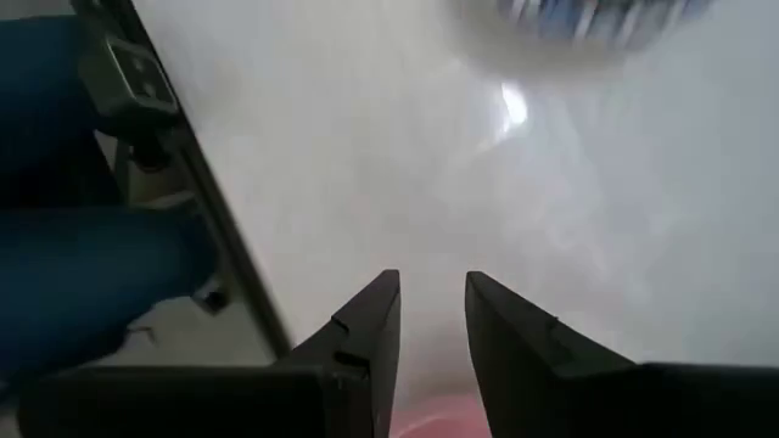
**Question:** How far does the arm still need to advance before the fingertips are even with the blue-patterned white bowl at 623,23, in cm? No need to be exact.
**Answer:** 16 cm

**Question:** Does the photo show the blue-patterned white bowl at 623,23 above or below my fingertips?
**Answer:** Above

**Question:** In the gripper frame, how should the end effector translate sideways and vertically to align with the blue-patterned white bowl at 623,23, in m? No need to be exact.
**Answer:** Right: 0.13 m, then up: 0.08 m

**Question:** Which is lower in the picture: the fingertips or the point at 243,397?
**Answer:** The point at 243,397

